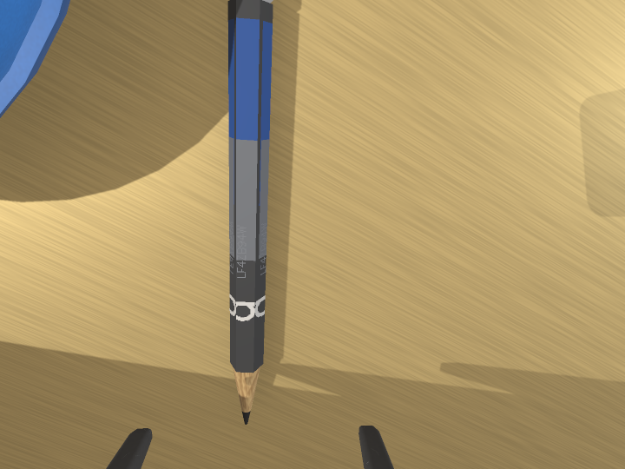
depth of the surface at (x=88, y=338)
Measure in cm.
About 12.9 centimeters from the camera.
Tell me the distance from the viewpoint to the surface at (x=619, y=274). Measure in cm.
Estimated at 12.7 centimeters.
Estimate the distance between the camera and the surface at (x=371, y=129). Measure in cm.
Roughly 11.0 centimeters.
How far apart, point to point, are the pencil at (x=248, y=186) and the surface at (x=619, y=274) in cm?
That's roughly 11.8 centimeters.
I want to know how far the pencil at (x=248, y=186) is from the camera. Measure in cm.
It's 10.4 centimeters away.
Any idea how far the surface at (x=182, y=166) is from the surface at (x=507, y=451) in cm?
I get 15.3 centimeters.
